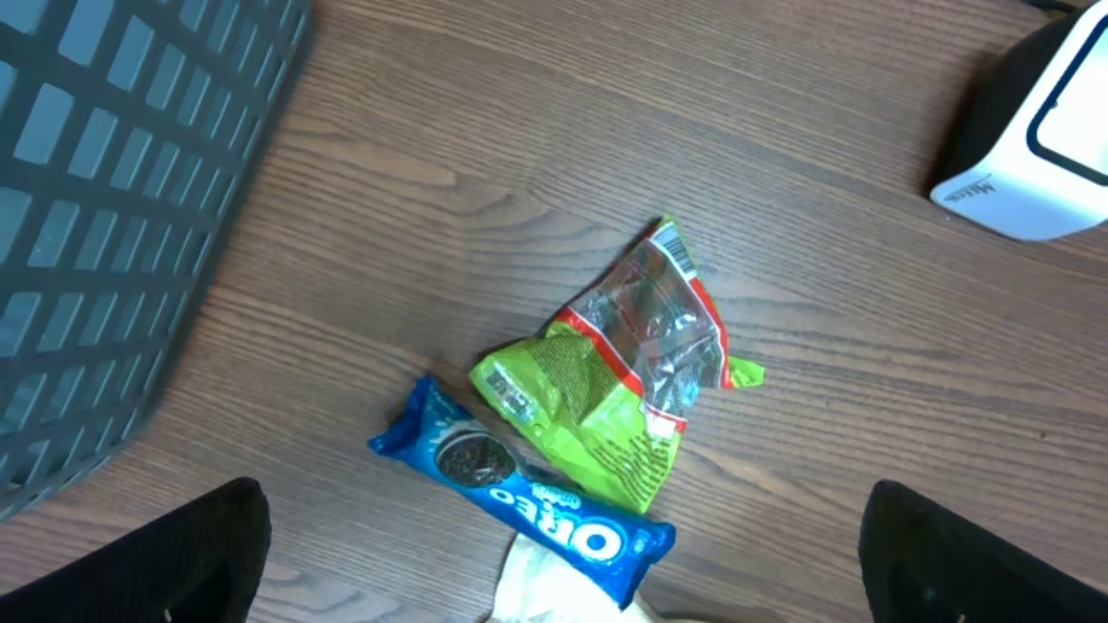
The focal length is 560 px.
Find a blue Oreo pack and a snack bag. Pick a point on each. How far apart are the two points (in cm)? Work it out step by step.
Blue Oreo pack: pixel (610, 542), depth: about 34.2 cm
Snack bag: pixel (594, 386), depth: about 34.5 cm
Difference across the image: about 9.5 cm
Depth difference = 34.5 - 34.2 = 0.3 cm
Straight-line distance = sqrt(difference across the image^2 + depth difference^2) = sqrt(9.5^2 + 0.3^2) = 9.5 cm
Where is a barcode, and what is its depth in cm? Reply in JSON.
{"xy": [667, 239], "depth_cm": 35.2}
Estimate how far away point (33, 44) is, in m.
0.169
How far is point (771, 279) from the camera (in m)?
0.388
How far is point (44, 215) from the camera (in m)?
0.197
